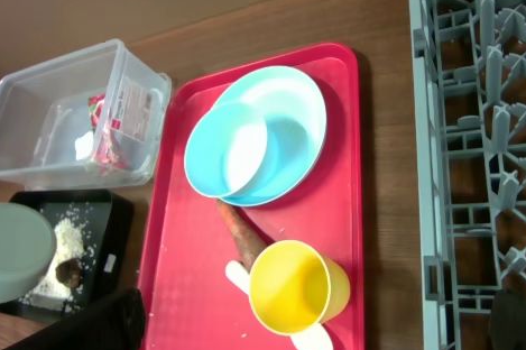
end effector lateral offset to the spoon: left by 0.8 cm
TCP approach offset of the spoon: 17.8 cm
